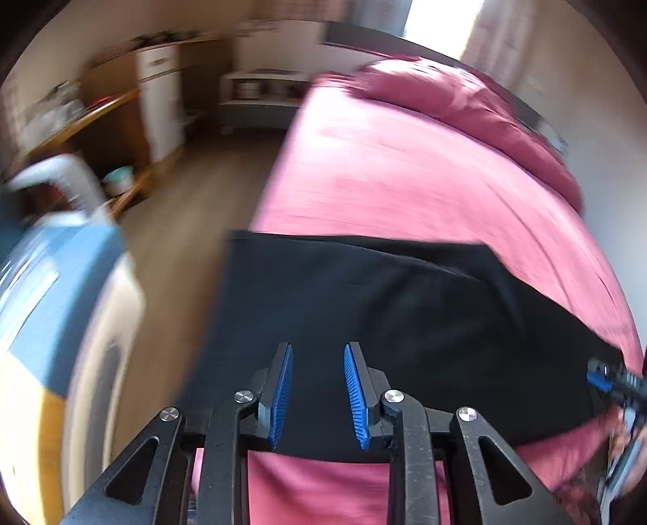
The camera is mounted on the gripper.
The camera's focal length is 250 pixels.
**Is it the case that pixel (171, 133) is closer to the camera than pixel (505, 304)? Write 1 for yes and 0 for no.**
0

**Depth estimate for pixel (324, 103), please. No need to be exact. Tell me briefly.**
It's about 66 cm away.

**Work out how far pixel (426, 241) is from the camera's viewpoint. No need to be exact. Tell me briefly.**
It's roughly 28 cm from the lens.

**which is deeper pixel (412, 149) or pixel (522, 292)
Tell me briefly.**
Pixel (412, 149) is further.

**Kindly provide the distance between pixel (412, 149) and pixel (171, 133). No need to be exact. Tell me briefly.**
approx 120 cm

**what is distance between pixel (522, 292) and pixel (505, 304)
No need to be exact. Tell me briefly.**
6 cm

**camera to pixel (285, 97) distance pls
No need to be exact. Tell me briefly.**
Roughly 126 cm.

